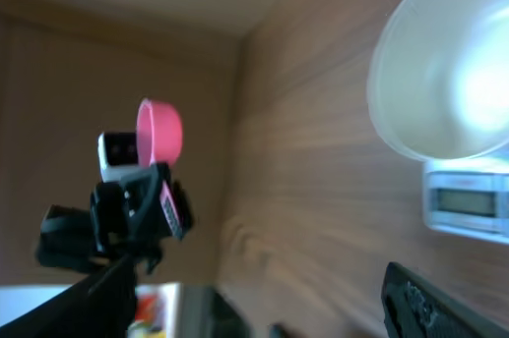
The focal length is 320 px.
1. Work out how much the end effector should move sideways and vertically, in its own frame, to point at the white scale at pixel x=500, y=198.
You'd move 8.4 inches to the right and 3.0 inches down.
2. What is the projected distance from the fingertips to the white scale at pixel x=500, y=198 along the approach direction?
About 6.7 inches along the axis.
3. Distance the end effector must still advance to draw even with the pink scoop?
Still 8.3 inches.
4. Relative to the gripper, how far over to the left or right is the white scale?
Roughly 8.4 inches to the right.
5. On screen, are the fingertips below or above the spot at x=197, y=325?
In the picture, the fingertips are above the spot at x=197, y=325.
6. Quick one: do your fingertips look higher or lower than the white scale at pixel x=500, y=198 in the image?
In the image, the fingertips appear lower than the white scale at pixel x=500, y=198.
